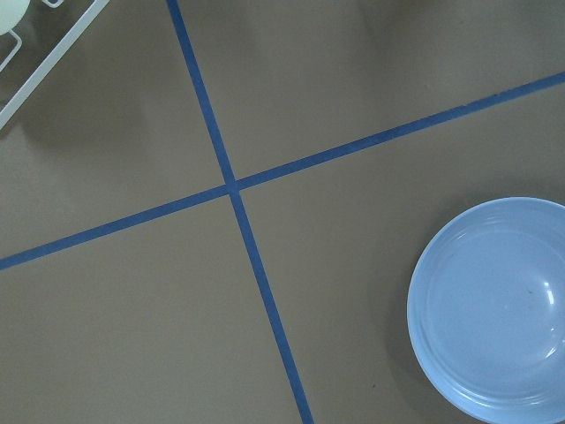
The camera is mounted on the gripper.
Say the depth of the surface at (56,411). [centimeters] 38 cm.
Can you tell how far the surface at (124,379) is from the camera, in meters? 0.39 m.
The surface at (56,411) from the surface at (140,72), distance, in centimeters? 33 cm.
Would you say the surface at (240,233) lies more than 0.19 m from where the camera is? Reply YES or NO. YES.
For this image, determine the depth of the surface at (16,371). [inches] 15 in.
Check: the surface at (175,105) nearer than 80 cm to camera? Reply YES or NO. YES.
